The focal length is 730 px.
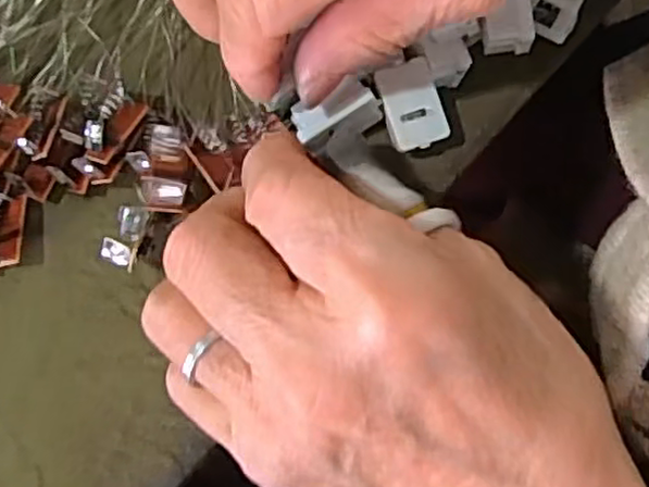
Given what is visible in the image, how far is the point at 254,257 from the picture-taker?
0.167m

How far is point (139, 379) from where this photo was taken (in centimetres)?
22.1

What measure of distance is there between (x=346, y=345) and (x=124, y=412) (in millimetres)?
101

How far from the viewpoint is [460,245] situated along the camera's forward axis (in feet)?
0.603

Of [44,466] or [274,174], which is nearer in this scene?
[274,174]

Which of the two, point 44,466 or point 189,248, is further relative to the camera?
point 44,466

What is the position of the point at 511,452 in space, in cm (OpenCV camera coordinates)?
(4.0, 4.5, 15.7)

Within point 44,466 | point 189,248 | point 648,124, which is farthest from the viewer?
point 648,124

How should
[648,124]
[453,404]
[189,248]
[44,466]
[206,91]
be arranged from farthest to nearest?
[648,124], [206,91], [44,466], [189,248], [453,404]

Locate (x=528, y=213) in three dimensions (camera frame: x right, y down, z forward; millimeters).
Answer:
(118, -17, 421)

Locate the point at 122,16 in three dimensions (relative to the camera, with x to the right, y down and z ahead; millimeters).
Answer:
(-67, -75, 244)

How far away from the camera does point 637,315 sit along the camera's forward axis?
26.9 centimetres

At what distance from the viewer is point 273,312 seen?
0.517ft

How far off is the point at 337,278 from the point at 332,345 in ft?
0.044

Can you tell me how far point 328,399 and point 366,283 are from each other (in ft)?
0.083

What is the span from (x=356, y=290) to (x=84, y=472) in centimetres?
11.7

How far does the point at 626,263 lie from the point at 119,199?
7.44 inches

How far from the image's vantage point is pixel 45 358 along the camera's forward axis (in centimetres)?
21.9

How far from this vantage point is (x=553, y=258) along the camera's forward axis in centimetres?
41.3

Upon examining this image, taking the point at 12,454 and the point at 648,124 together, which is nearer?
the point at 12,454

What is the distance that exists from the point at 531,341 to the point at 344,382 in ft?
0.150

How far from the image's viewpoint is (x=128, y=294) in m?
0.226

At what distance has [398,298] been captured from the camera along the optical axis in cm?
14.3
